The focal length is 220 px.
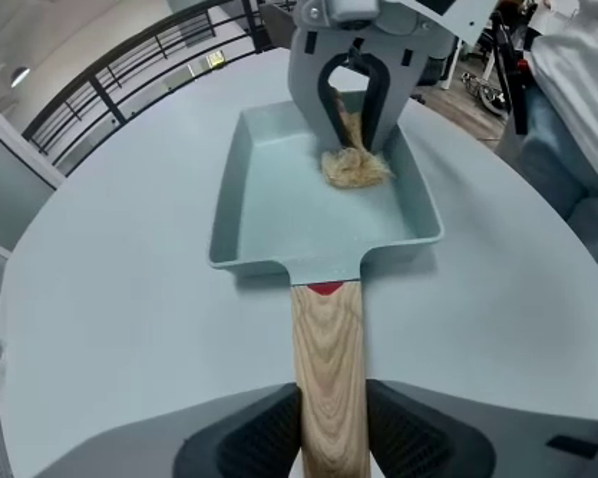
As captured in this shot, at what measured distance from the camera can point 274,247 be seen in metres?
0.170

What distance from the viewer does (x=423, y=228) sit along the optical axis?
0.140m

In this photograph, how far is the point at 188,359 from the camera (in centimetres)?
13.9

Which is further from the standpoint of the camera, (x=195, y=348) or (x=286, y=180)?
(x=286, y=180)

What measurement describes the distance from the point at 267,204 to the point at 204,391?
0.157 metres

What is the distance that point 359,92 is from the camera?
214 mm

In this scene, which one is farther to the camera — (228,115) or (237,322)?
(228,115)

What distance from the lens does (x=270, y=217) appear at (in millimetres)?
188

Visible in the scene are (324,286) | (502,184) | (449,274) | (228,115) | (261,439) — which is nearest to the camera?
(261,439)

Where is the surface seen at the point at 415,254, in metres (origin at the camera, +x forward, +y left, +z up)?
(0.141, -0.083, -0.009)

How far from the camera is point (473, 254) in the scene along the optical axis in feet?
0.454

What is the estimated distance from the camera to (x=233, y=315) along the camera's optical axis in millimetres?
151

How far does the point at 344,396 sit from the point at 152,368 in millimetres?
155

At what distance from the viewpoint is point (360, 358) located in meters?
0.088

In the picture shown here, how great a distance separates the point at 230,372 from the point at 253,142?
23.1 cm

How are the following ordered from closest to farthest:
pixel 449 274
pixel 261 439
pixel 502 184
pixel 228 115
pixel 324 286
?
pixel 261 439 → pixel 324 286 → pixel 449 274 → pixel 502 184 → pixel 228 115

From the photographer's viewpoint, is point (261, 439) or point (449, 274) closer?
point (261, 439)

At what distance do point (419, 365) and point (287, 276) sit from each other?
0.365 feet

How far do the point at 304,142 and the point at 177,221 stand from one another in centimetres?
15.6

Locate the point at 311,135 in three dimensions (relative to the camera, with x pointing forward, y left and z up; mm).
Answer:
(241, -12, 118)

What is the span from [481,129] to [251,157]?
1.965m

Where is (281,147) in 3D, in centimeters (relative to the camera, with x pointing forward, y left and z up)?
(23.8, 2.0, 10.1)

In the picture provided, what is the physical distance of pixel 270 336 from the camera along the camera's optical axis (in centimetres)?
13.8
